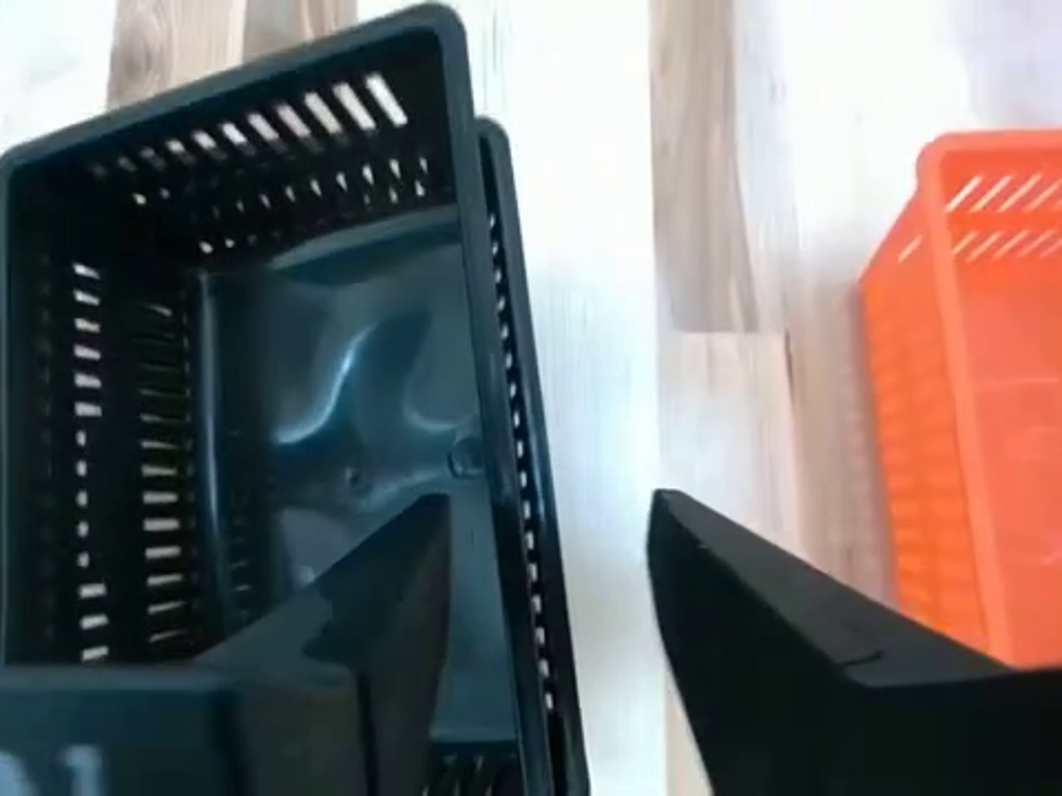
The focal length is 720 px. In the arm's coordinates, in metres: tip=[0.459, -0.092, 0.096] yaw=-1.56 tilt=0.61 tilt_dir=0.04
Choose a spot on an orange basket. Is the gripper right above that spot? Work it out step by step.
Orange basket: at (1021, 279)
Spot straight below the gripper: (520, 551)
Error right in the picture ≈ 0.150 m
Error up in the picture ≈ 0.079 m
Picture right, in the arm's axes = (cos(yaw), sin(yaw)) = (cos(-1.56), sin(-1.56)) = (0.011, -1.000)
Picture up, in the arm's axes = (-sin(yaw), cos(yaw)) = (1.000, 0.011)
Move = error right × picture right + error up × picture up = 0.150 × (0.011, -1.000) + 0.079 × (1.000, 0.011) = (0.081, -0.149) m
Target = tip + move = (0.459, -0.092) + (0.081, -0.149) = (0.540, -0.241) m
Distance to move = √(0.081² + (-0.149)²) = 0.170 m
Lined up (within 0.02 m)? 0.170 ≥ 0.02, so no
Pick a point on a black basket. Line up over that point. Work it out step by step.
Black basket: at (264, 363)
Spot straight below the gripper: (520, 551)
Error right in the picture ≈ -0.073 m
Error up in the picture ≈ 0.052 m
Picture right, in the arm's axes = (cos(yaw), sin(yaw)) = (cos(-1.56), sin(-1.56)) = (0.011, -1.000)
Picture up, in the arm's axes = (-sin(yaw), cos(yaw)) = (1.000, 0.011)
Move = error right × picture right + error up × picture up = -0.073 × (0.011, -1.000) + 0.052 × (1.000, 0.011) = (0.051, 0.074) m
Target = tip + move = (0.459, -0.092) + (0.051, 0.074) = (0.510, -0.018) m
Distance to move = √(0.051² + 0.074²) = 0.090 m
Lined up before moving (within 0.02 m)? 0.090 ≥ 0.02, so no
